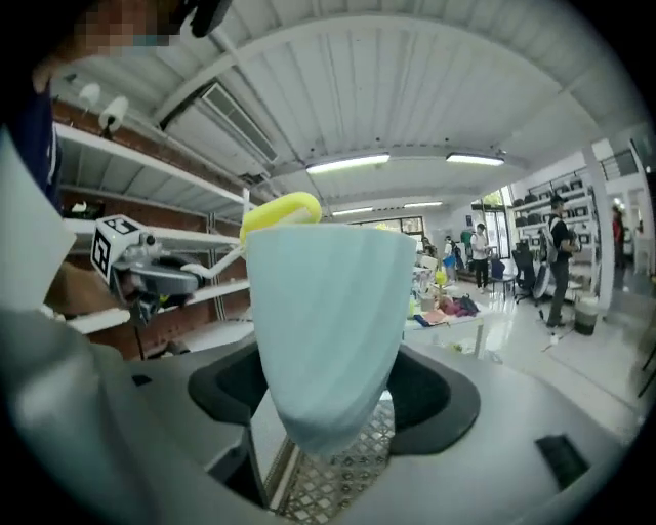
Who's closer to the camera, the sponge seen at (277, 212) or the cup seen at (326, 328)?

The cup

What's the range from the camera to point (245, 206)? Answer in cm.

140.1 centimetres

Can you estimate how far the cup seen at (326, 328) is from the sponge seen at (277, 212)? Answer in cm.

11.1 centimetres

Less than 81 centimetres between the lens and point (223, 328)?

No

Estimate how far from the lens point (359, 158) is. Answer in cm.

184.4 centimetres

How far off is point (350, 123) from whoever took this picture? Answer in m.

1.559 metres

